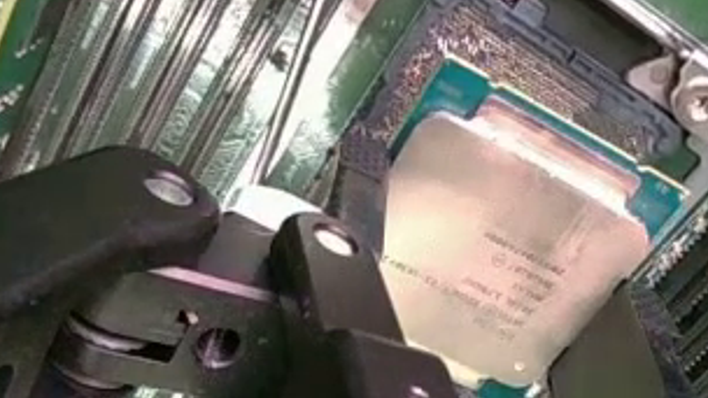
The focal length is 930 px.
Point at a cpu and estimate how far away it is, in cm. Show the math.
Location: (515, 247)
Edge pixels: (389, 163), (605, 300)
Apparent size = sqrt((605 - 389)^2 + (300 - 163)^2) = 256 px
True size: about 4.2 cm
Distance from the camera = focal length * true size / apparent size = 930 * 4.2 / 256 = 15.3 cm
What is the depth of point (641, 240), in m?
0.146
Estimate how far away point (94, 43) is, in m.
0.159
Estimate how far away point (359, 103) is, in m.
0.166
